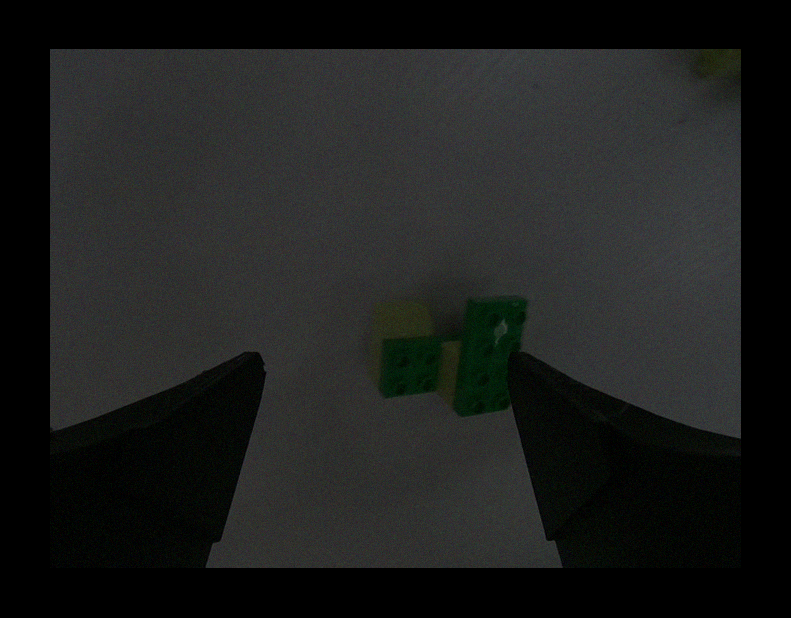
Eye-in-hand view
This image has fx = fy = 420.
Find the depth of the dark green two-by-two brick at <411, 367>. ~232 mm
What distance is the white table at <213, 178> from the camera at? ~252 mm
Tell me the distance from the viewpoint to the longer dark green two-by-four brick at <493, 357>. ~212 mm
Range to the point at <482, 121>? ~220 mm
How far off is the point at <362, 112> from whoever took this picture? ~228 mm
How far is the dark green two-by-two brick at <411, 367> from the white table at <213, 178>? ~163 mm
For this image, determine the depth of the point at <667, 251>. ~225 mm
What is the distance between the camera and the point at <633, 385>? ~250 mm
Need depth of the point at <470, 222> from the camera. ~236 mm
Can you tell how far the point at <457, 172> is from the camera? ~229 mm
